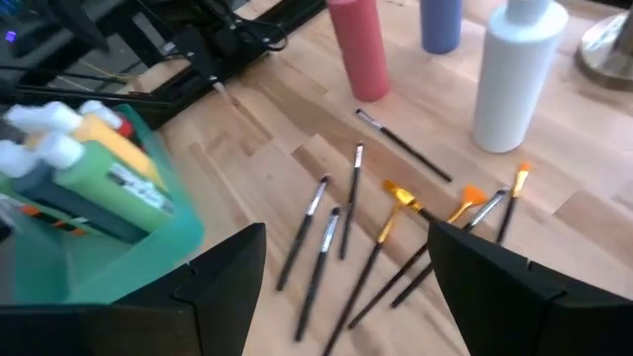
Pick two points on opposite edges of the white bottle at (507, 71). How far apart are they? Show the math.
Actual size ≈ 5.0 cm
Edges: (482, 62), (543, 84)
Apparent size = √((543 − 482)² + (84 − 62)²) = 65 px
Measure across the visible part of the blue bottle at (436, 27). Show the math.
Actual size ≈ 4.6 cm
Edges: (421, 27), (460, 27)
Apparent size = 460 − 421 = 39 px
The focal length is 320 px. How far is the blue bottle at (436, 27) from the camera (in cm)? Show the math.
Depth = focal length × actual size ÷ apparent size = 320 × 4.6 ÷ 39 = 37.7 cm
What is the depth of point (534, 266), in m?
0.07
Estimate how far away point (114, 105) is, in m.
0.46
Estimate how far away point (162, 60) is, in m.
0.63
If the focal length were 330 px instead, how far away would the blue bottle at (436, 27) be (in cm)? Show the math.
Depth = focal length × actual size ÷ apparent size = 330 × 4.6 ÷ 39 = 38.9 cm
